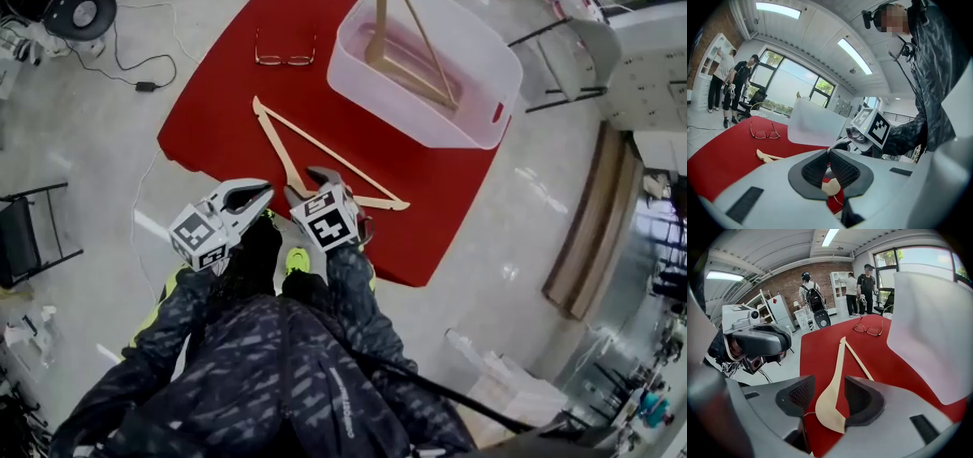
proximity winner the spot at pixel column 821, row 405 vs the spot at pixel column 843, row 317 = The spot at pixel column 821, row 405.
depth reading for the spot at pixel column 798, row 308 = 2.49 meters.
d_depth(the spot at pixel column 835, row 321, the spot at pixel column 813, row 372) = 2.46 meters.
deeper of the spot at pixel column 832, row 318 and the spot at pixel column 837, row 383 = The spot at pixel column 832, row 318.
line length the spot at pixel column 832, row 318 to the spot at pixel column 843, row 317 = 0.50 meters.
